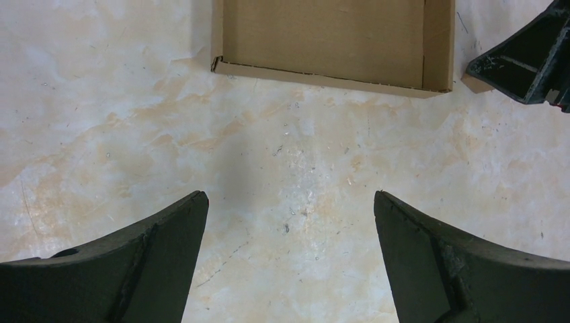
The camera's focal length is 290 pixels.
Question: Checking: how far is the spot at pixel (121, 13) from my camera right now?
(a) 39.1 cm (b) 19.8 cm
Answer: b

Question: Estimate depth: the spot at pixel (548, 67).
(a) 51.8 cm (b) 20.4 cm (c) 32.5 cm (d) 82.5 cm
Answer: b

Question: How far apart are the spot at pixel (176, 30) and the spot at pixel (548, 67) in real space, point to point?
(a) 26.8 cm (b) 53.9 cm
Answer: a

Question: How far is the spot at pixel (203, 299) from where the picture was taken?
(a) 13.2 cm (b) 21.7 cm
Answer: b

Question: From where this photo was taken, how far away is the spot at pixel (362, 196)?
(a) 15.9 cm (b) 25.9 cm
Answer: b

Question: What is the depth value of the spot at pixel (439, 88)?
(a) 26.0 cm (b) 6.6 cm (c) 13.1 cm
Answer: a

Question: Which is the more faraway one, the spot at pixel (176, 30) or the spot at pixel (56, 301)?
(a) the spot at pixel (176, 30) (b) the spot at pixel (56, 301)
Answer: a

